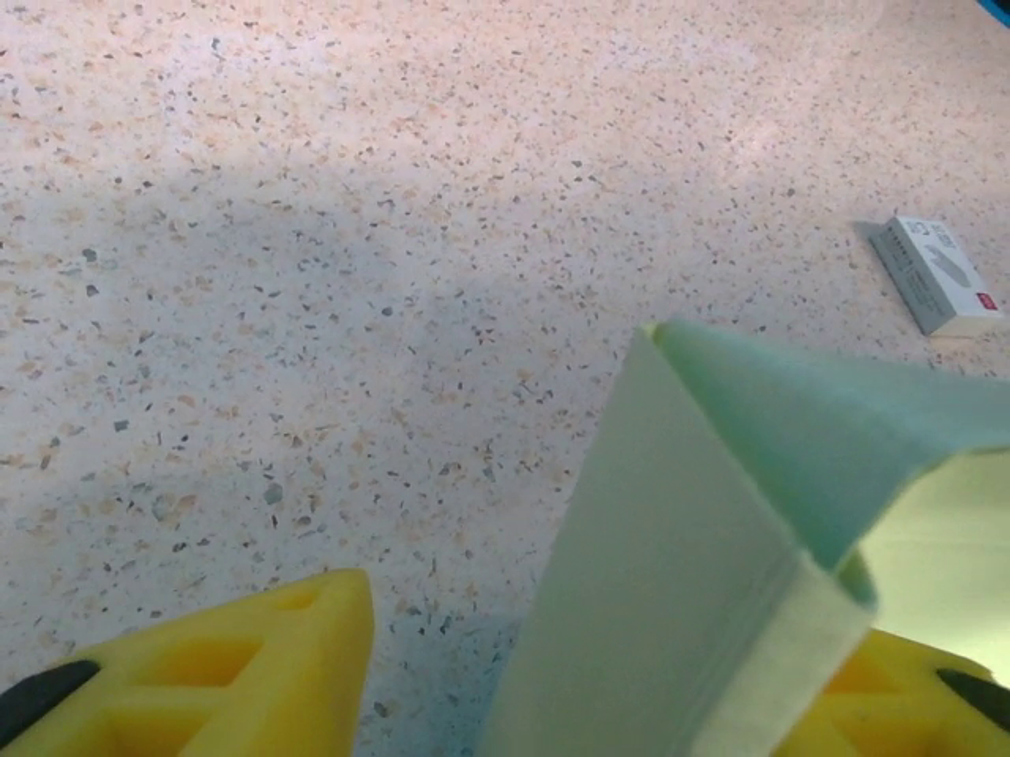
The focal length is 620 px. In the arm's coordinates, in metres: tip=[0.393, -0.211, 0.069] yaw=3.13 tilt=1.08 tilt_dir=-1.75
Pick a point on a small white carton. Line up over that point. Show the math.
Small white carton: pixel (939, 272)
Going straight down, the gripper lands at: (513, 603)
Offset right in the picture ≈ 0.197 m
Offset up in the picture ≈ 0.158 m
Picture right, in the arm's axes = (cos(yaw), sin(yaw)) = (cos(3.13), sin(3.13)) = (-1.000, 0.012)
Picture up, in the arm's axes = (-sin(yaw), cos(yaw)) = (-0.012, -1.000)
Move = offset right × picture right + offset up × picture up = 0.197 × (-1.000, 0.012) + 0.158 × (-0.012, -1.000) = (-0.199, -0.156) m
Goal = tip + move = (0.393, -0.211) + (-0.199, -0.156) = (0.194, -0.367) m
Distance to move = √((-0.199)² + (-0.156)²) = 0.253 m
Lined up before moving (within 0.02 m)? 0.253 ≥ 0.02, so no
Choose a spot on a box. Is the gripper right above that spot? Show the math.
Box: pixel (695, 536)
Going straight down, the gripper lands at: (513, 603)
Offset right in the picture ≈ 0.004 m
Offset up in the picture ≈ -0.003 m
Picture right, in the arm's axes = (cos(yaw), sin(yaw)) = (cos(3.13), sin(3.13)) = (-1.000, 0.012)
Picture up, in the arm's axes = (-sin(yaw), cos(yaw)) = (-0.012, -1.000)
Move = offset right × picture right + offset up × picture up = 0.004 × (-1.000, 0.012) + (-0.003) × (-0.012, -1.000) = (-0.004, 0.003) m
Goal = tip + move = (0.393, -0.211) + (-0.004, 0.003) = (0.389, -0.208) m
Distance to move = √((-0.004)² + 0.003²) = 0.005 m
Lined up (within 0.02 m)? 0.005 < 0.02, so yes
